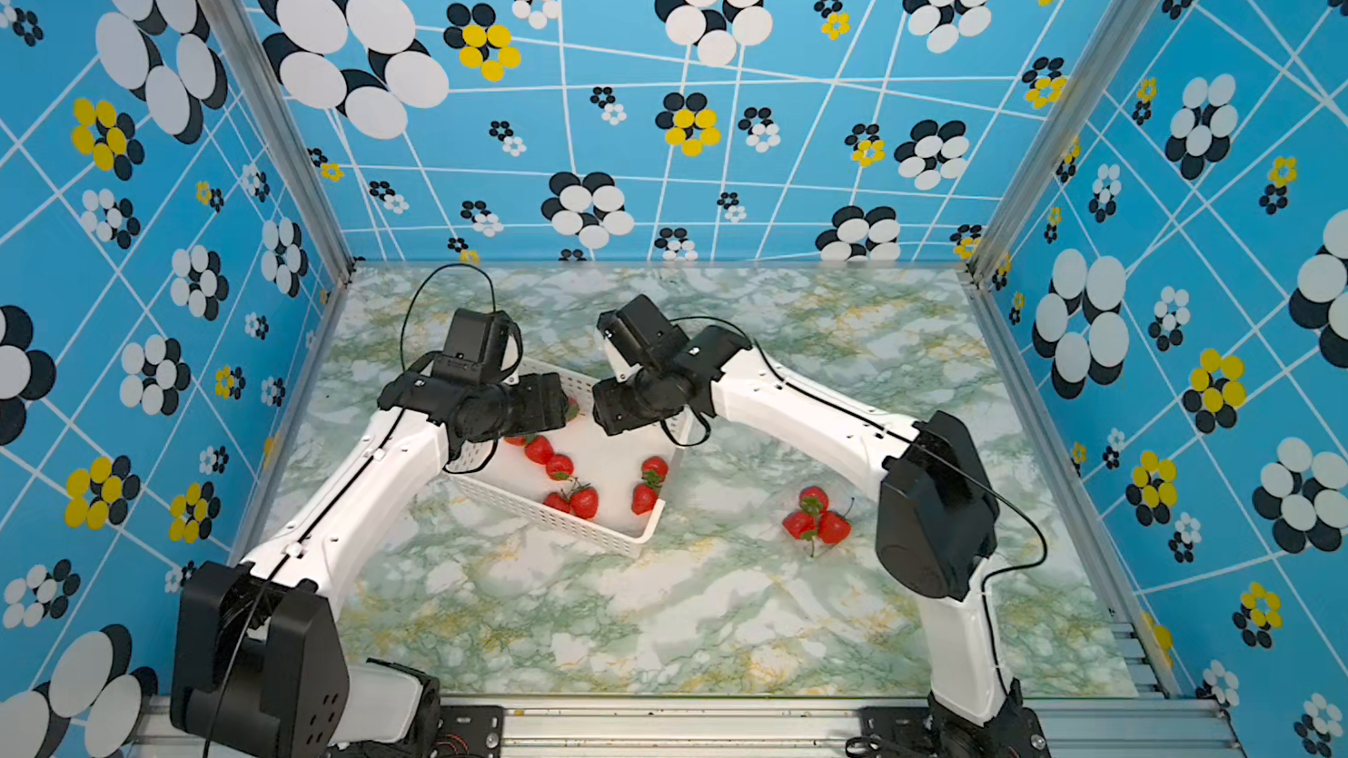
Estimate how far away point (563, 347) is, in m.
1.111
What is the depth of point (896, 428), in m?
0.537
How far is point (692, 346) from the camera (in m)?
0.667
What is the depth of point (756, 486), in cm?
96.0
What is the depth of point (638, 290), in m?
1.197
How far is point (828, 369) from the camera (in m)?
1.086
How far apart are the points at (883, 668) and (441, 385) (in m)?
0.630
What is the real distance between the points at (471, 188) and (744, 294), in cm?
50.8
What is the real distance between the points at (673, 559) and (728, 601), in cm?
8.7
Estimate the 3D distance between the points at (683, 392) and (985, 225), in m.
0.843
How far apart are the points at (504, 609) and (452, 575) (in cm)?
8.5
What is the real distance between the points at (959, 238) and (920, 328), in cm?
21.2
